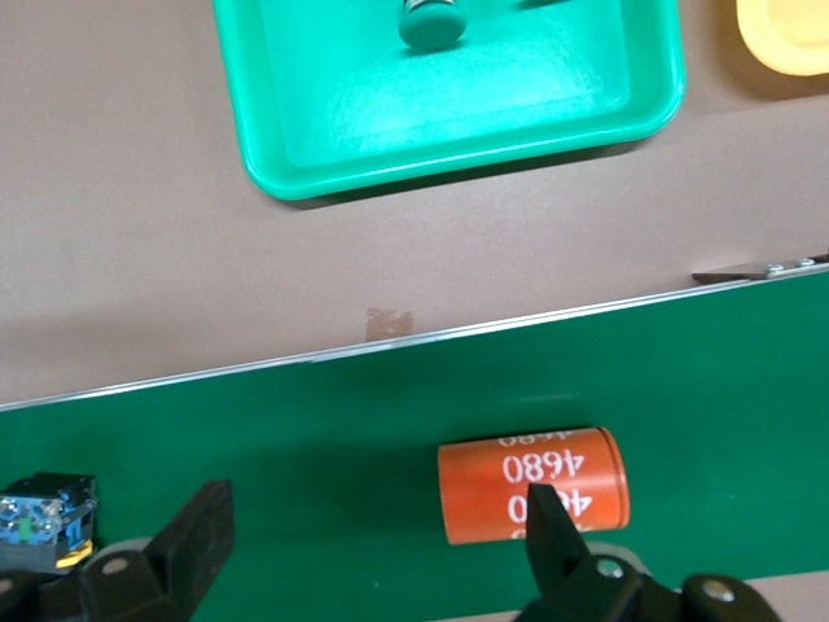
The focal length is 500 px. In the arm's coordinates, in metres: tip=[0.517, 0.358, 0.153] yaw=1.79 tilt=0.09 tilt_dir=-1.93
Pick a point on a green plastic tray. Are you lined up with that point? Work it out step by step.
Green plastic tray: pixel (341, 109)
Going straight down, the gripper lands at: (408, 419)
Offset right in the image ≈ -0.044 m
Offset up in the image ≈ 0.176 m
Image right, in the arm's axes = (cos(yaw), sin(yaw)) = (cos(1.79), sin(1.79)) = (-0.217, 0.976)
Image up, in the arm's axes = (-sin(yaw), cos(yaw)) = (-0.976, -0.217)
Move = offset right × image right + offset up × image up = -0.044 × (-0.217, 0.976) + 0.176 × (-0.976, -0.217) = (-0.162, -0.081) m
Goal = tip + move = (0.517, 0.358) + (-0.162, -0.081) = (0.355, 0.277) m
Length of the move = √((-0.162)² + (-0.081)²) = 0.181 m
Lined up (within 0.02 m)? 0.181 ≥ 0.02, so no
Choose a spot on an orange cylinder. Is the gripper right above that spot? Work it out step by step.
Orange cylinder: pixel (487, 476)
Going straight down, the gripper lands at: (408, 419)
Offset right in the image ≈ 0.038 m
Offset up in the image ≈ -0.019 m
Image right, in the arm's axes = (cos(yaw), sin(yaw)) = (cos(1.79), sin(1.79)) = (-0.217, 0.976)
Image up, in the arm's axes = (-sin(yaw), cos(yaw)) = (-0.976, -0.217)
Move = offset right × image right + offset up × image up = 0.038 × (-0.217, 0.976) + (-0.019) × (-0.976, -0.217) = (0.010, 0.041) m
Goal = tip + move = (0.517, 0.358) + (0.010, 0.041) = (0.527, 0.399) m
Length of the move = √(0.010² + 0.041²) = 0.042 m
Lined up (within 0.02 m)? 0.042 ≥ 0.02, so no
